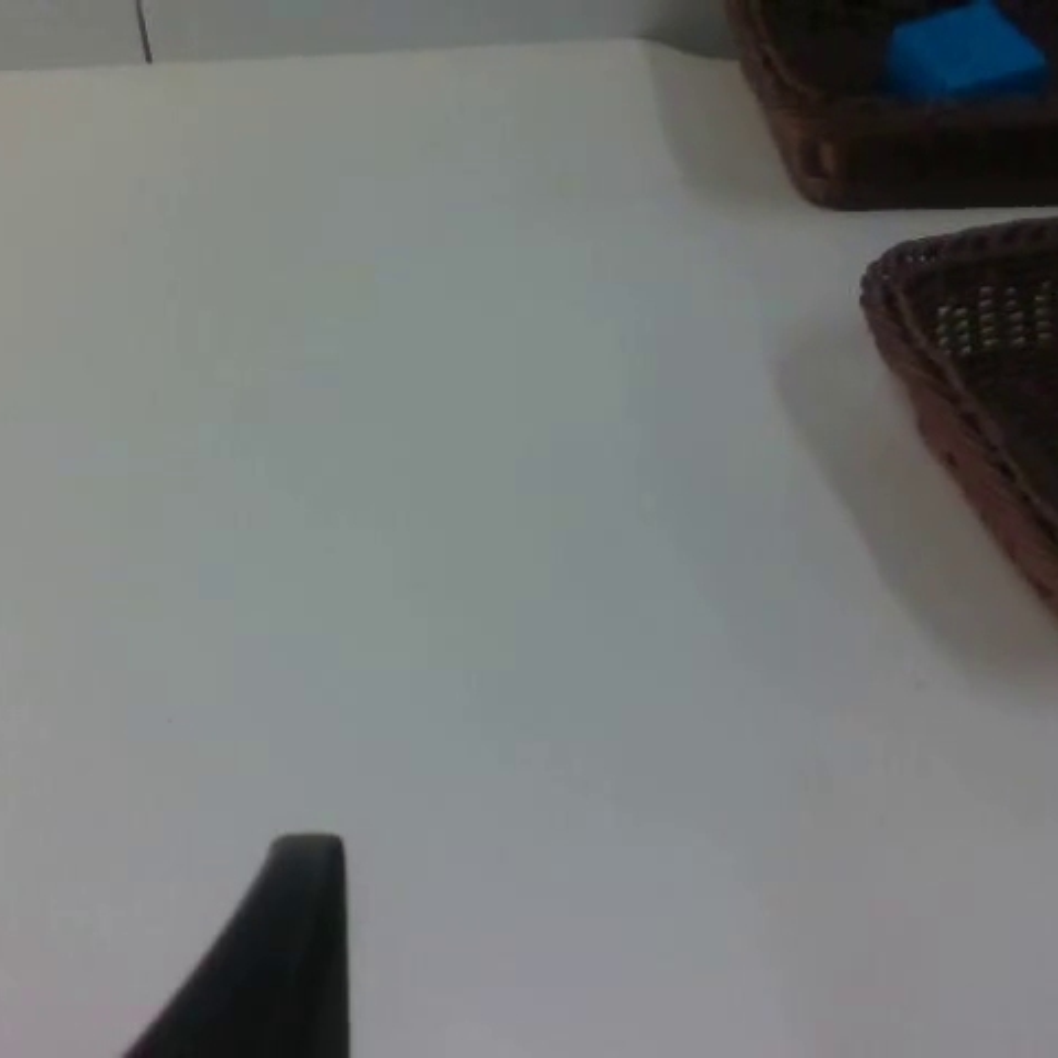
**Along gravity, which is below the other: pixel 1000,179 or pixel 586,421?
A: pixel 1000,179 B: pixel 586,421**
B

